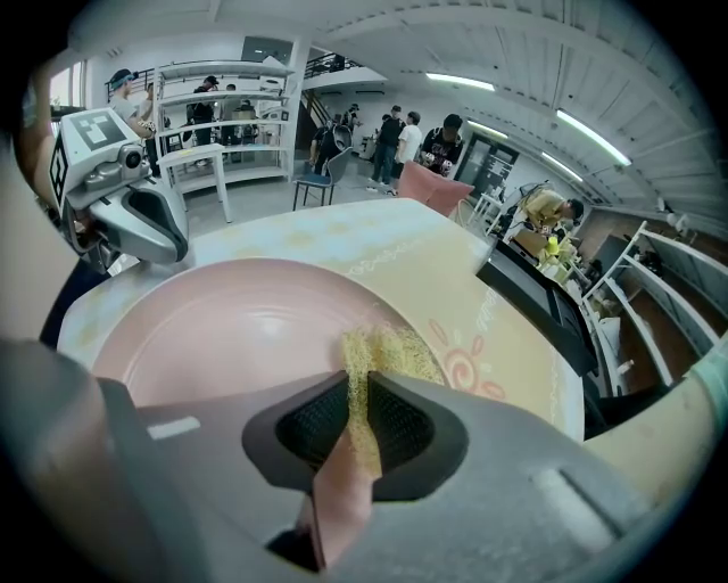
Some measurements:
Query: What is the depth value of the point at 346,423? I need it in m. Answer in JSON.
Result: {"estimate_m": 0.097}
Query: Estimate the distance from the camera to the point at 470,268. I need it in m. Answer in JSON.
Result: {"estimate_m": 0.286}
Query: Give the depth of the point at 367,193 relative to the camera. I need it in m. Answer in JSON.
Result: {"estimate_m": 2.978}
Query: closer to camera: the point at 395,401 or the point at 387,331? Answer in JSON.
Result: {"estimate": "point at 395,401"}
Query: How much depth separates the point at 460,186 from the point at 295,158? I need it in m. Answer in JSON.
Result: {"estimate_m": 1.687}
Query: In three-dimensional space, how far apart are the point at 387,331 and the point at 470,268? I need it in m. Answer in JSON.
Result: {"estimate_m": 0.250}
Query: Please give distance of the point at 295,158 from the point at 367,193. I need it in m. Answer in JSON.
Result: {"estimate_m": 1.665}
